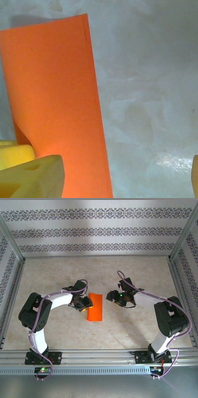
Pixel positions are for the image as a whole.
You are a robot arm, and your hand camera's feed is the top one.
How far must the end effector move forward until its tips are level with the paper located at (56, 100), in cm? 8.7
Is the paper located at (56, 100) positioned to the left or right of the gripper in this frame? left
